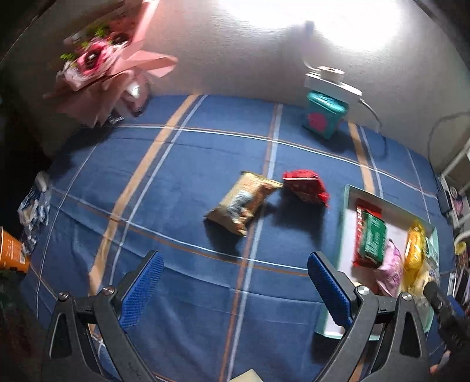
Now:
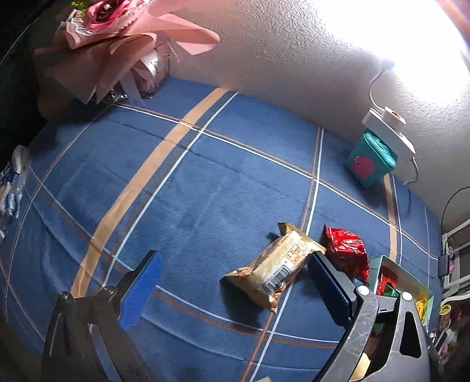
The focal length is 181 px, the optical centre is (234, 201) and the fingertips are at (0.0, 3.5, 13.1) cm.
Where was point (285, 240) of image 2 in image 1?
[242, 179]
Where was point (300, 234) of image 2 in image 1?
[254, 174]
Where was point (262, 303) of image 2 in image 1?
[233, 229]
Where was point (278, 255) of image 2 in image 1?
[237, 189]
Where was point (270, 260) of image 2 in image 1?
[231, 194]
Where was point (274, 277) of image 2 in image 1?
[234, 203]
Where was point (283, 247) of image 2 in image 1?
[240, 183]
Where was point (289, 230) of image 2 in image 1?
[245, 173]
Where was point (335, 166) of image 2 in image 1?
[292, 128]
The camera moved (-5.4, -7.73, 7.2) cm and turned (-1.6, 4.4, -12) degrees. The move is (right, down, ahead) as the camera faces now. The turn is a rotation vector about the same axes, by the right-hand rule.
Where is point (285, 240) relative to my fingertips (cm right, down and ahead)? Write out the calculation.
Match in image 1: (242, 179)
Lens distortion: small
With the camera's turn undone = (242, 179) rotated by (1.6, -4.4, 12) degrees = (233, 175)
Shift in y = 175 - 240 = -65 px
Pixels from centre = 175 - 201 = -26 px
Depth = (focal length * move down - pixels from centre * move ahead) / shift = (181 * (-7.73) - (-26) * 7.2) / (-65) = (-1399.13 - (-187.2)) / (-65) = -1211.93 / (-65) = 18.6 cm
Right of the camera ~ 5.6 cm
Down from the camera ~ 4.2 cm
From the fingertips = (right, down, depth) - fingertips = (5.6, 4.2, 18.6) - (0.0, 3.5, 13.1) = (5.6, 0.7, 5.5) cm
Between the fingers? no
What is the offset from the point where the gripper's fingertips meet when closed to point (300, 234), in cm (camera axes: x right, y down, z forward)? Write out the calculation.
Match in image 1: (254, 174)
Lens distortion: small
With the camera's turn undone = (254, 174) rotated by (1.6, -4.4, 12) degrees = (246, 172)
Shift in y = 172 - 234 = -62 px
Pixels from centre = 172 - 201 = -29 px
Depth = (focal length * move down - pixels from centre * move ahead) / shift = (181 * (-7.73) - (-29) * 7.2) / (-62) = (-1399.13 - (-208.8)) / (-62) = -1190.33 / (-62) = 19.2 cm
Right of the camera ~ 7.4 cm
Down from the camera ~ 3.7 cm
From the fingertips = (right, down, depth) - fingertips = (7.4, 3.7, 19.2) - (0.0, 3.5, 13.1) = (7.4, 0.2, 6.1) cm
Between the fingers? no
